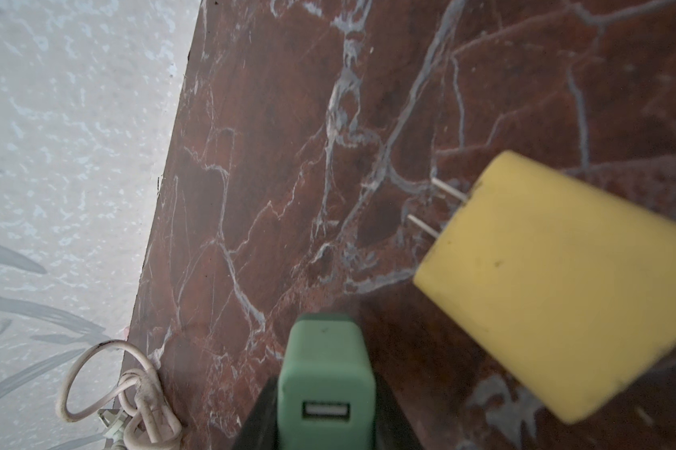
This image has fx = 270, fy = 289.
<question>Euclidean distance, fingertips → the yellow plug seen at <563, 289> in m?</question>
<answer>0.074</answer>
